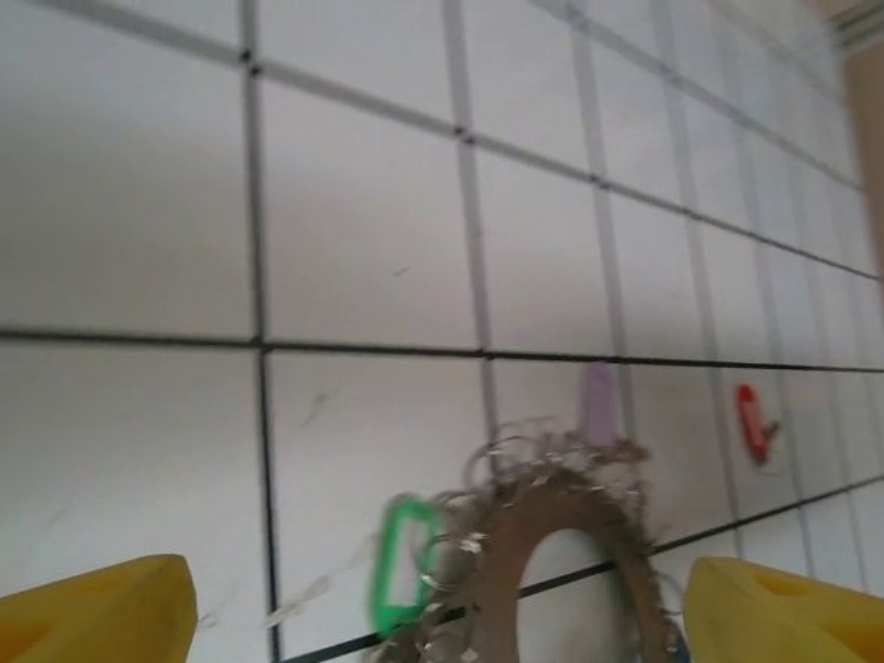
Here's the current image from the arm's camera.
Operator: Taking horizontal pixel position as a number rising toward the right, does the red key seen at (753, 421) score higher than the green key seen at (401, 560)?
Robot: Yes
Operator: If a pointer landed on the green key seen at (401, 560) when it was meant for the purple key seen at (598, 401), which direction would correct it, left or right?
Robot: Right
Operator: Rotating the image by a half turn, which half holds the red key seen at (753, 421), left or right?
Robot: Left
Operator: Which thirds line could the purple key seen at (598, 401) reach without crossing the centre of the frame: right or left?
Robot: Right
